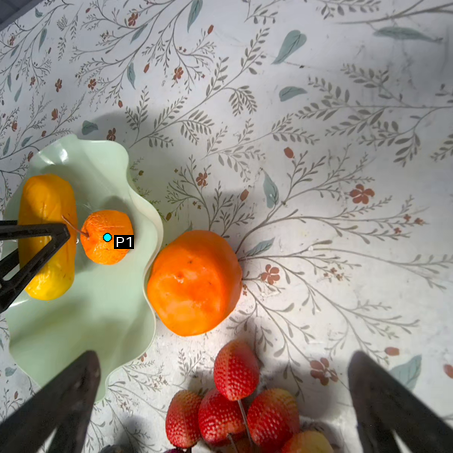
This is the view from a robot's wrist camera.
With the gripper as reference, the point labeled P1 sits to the left.
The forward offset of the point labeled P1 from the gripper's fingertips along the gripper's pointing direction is 6.0 inches.
